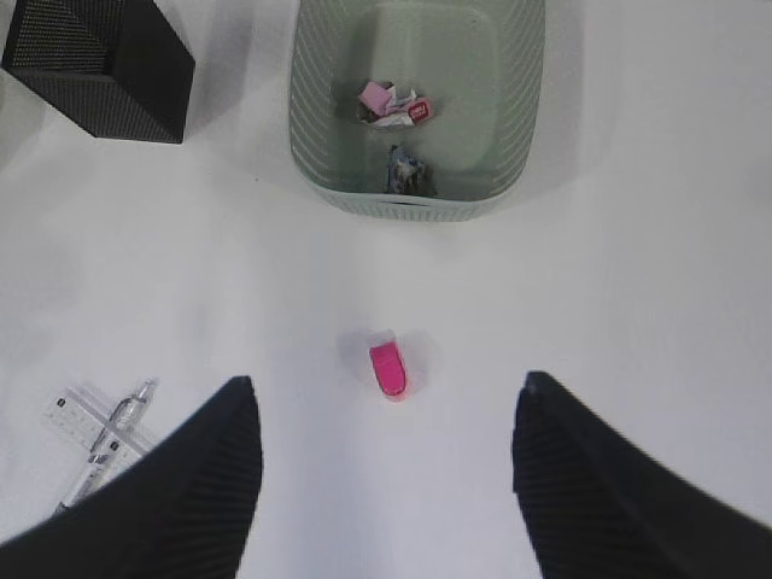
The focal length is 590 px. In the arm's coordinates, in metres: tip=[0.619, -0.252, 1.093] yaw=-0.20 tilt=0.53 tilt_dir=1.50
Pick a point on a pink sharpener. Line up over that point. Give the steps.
Pink sharpener: at (387, 361)
Where the gripper would land: (405, 342)
Error right in the image ≈ -0.011 m
Error up in the image ≈ -0.011 m
Image right, in the arm's axes = (cos(yaw), sin(yaw)) = (cos(-0.20), sin(-0.20)) = (0.980, -0.199)
Image up, in the arm's axes = (-sin(yaw), cos(yaw)) = (0.199, 0.980)
Move = error right × image right + error up × image up = -0.011 × (0.980, -0.199) + (-0.011) × (0.199, 0.980) = (-0.013, -0.009) m
Target = tip + move = (0.619, -0.252) + (-0.013, -0.009) = (0.606, -0.261) m
Length of the move = √((-0.013)² + (-0.009)²) = 0.016 m
Lined up before moving (within 0.02 m)? 0.016 < 0.02, so yes
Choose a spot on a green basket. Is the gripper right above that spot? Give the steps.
Green basket: at (471, 54)
Where the gripper would land: (405, 342)
Error right in the image ≈ 0.054 m
Error up in the image ≈ 0.223 m
Image right, in the arm's axes = (cos(yaw), sin(yaw)) = (cos(-0.20), sin(-0.20)) = (0.980, -0.199)
Image up, in the arm's axes = (-sin(yaw), cos(yaw)) = (0.199, 0.980)
Move = error right × image right + error up × image up = 0.054 × (0.980, -0.199) + 0.223 × (0.199, 0.980) = (0.097, 0.208) m
Target = tip + move = (0.619, -0.252) + (0.097, 0.208) = (0.716, -0.044) m
Length of the move = √(0.097² + 0.208²) = 0.230 m
Lined up (within 0.02 m)? 0.230 ≥ 0.02, so no
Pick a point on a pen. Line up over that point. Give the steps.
Pen: at (127, 415)
Where the gripper would land: (405, 342)
Error right in the image ≈ -0.195 m
Error up in the image ≈ -0.049 m
Image right, in the arm's axes = (cos(yaw), sin(yaw)) = (cos(-0.20), sin(-0.20)) = (0.980, -0.199)
Image up, in the arm's axes = (-sin(yaw), cos(yaw)) = (0.199, 0.980)
Move = error right × image right + error up × image up = -0.195 × (0.980, -0.199) + (-0.049) × (0.199, 0.980) = (-0.201, -0.009) m
Target = tip + move = (0.619, -0.252) + (-0.201, -0.009) = (0.418, -0.261) m
Length of the move = √((-0.201)² + (-0.009)²) = 0.201 m
Lined up before moving (within 0.02 m)? 0.201 ≥ 0.02, so no
